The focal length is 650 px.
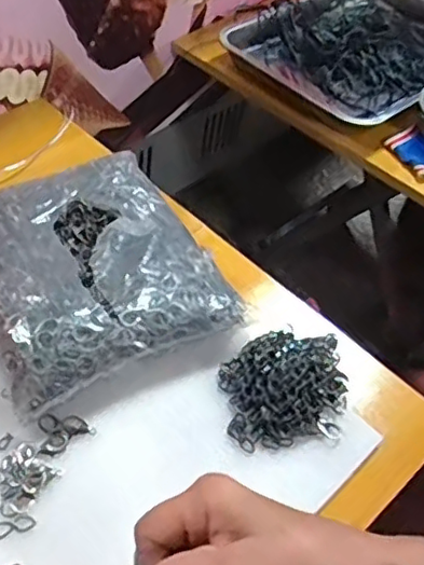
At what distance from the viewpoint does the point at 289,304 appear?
646 millimetres

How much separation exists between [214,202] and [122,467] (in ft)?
2.892

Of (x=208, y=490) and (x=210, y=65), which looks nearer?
(x=208, y=490)

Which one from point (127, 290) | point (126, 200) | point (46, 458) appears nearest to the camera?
point (46, 458)

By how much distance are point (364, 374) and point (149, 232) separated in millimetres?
235

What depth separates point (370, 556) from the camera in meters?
0.329

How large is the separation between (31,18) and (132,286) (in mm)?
390

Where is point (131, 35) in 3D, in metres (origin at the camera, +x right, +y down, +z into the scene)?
(-0.111, -0.341, 0.871)

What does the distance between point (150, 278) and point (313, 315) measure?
0.171 m

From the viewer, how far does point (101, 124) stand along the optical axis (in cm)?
92.7

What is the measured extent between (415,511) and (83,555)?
2.257 feet

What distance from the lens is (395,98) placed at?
2.859 feet

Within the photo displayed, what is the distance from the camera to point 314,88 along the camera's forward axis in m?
0.865

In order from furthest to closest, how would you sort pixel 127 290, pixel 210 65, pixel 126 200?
1. pixel 210 65
2. pixel 126 200
3. pixel 127 290

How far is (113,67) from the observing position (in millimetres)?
890

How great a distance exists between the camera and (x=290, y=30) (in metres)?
0.928

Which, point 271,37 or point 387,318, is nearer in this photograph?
point 271,37

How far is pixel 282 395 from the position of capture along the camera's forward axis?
555 mm

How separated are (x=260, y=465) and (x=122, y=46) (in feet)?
1.988

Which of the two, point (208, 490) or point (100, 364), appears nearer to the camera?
point (208, 490)

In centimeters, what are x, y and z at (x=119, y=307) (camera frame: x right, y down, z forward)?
(-7.9, 2.1, 54.2)

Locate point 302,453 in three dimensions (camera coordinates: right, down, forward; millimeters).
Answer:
(73, 139, 547)

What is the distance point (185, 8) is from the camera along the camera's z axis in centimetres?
90.8
